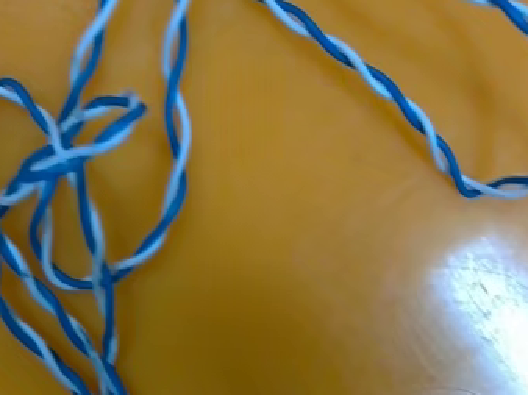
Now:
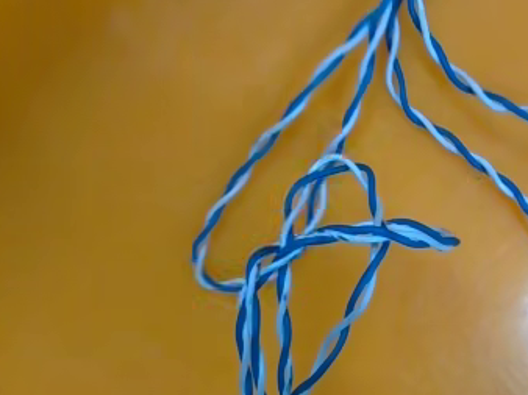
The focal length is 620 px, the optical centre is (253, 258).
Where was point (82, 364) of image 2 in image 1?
out of view
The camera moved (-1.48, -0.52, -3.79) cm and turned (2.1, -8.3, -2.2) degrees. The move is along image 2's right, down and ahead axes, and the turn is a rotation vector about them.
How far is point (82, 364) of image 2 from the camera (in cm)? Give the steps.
Match in image 1: out of view, so can't triangulate
Depth by eye: about 13.7 cm
